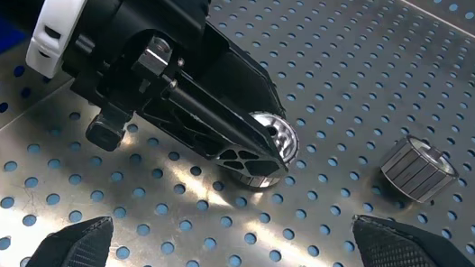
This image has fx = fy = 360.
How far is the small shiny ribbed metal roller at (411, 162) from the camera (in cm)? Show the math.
Actual span ≈ 3.4 cm
Edges: (395, 146), (439, 190)
Span in the image = √((439 − 395)² + (190 − 146)²) = 62 px
Distance from the camera = focal length × actual span ÷ span in the image = 360 × 3.4 ÷ 62 = 19.7 cm
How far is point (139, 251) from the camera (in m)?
0.176
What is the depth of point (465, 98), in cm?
29.0
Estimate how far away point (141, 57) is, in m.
0.120
